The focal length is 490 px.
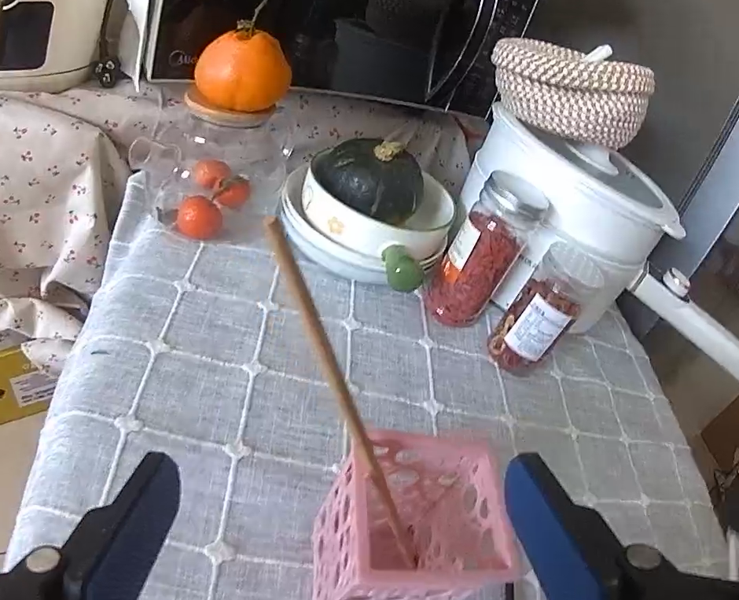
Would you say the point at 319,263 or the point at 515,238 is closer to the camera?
the point at 515,238

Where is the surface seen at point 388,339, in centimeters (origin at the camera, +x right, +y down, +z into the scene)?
(1.6, 3.3, 41.3)

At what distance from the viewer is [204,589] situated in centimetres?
21.5

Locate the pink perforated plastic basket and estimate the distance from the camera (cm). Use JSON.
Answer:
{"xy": [422, 536], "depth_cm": 26.2}

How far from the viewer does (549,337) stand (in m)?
0.403

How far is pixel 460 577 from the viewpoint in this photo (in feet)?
0.575

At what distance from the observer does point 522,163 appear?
16.37 inches

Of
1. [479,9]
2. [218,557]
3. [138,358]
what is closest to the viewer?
[218,557]

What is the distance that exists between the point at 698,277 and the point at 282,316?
0.579 metres

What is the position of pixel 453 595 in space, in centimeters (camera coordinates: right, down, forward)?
(4.2, 14.1, 19.9)

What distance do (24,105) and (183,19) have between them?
0.590ft

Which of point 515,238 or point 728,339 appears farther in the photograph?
point 728,339

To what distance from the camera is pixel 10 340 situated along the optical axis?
0.458 metres

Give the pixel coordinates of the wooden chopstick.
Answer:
(335, 381)

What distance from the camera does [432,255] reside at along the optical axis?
17.58 inches

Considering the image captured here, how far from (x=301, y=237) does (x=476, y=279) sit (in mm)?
162

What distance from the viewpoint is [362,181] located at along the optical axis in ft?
1.382

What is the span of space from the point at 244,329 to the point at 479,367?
20.8 cm

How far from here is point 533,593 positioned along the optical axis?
272 millimetres
